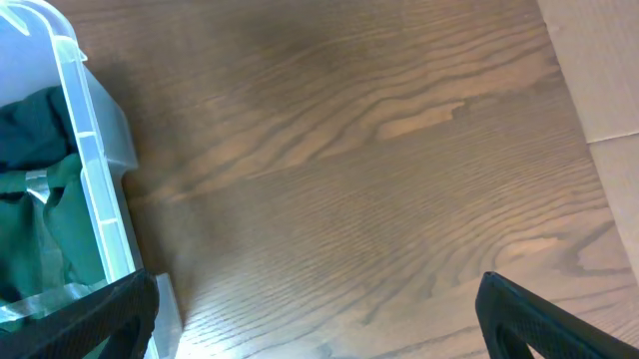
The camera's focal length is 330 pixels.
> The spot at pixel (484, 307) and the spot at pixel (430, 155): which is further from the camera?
The spot at pixel (430, 155).
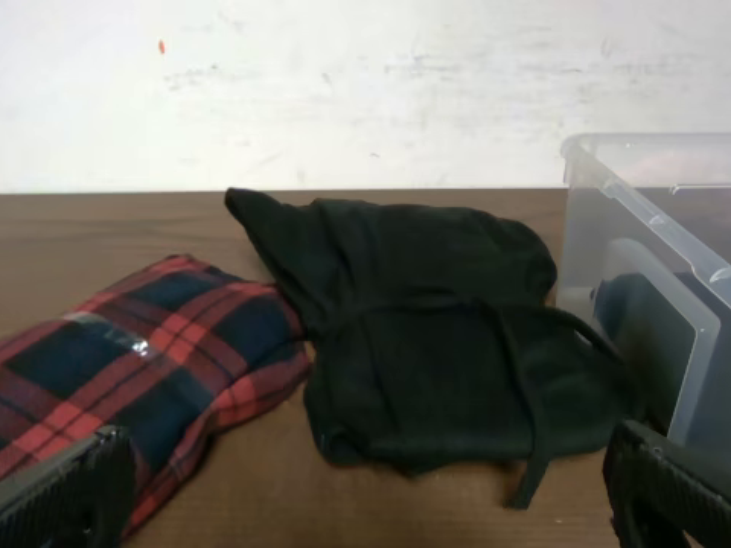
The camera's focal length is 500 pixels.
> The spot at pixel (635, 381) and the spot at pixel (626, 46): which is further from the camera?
The spot at pixel (626, 46).
